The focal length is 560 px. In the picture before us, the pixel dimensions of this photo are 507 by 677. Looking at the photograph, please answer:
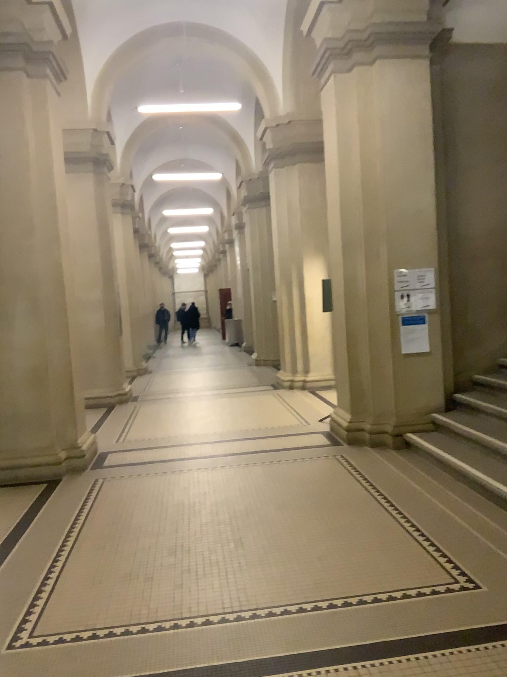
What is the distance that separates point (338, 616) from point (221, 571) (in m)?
0.81

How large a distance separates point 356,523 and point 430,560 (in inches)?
26.8

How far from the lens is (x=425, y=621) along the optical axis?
2703 mm

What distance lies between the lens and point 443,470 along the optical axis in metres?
4.80

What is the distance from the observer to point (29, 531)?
160 inches

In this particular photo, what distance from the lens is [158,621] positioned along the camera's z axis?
9.30ft

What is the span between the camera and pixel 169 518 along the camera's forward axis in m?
4.21

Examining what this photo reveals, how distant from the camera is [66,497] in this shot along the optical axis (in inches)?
188

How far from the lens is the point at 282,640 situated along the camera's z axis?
8.63 feet

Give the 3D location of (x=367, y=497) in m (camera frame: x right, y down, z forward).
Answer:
(0.89, 1.29, 4.40)

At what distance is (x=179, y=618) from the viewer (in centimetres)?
285

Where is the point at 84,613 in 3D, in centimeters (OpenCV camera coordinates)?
(-88, 148, 295)

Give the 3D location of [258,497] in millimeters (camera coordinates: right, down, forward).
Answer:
(52, 1339, 4555)

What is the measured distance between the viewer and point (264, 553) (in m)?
3.54
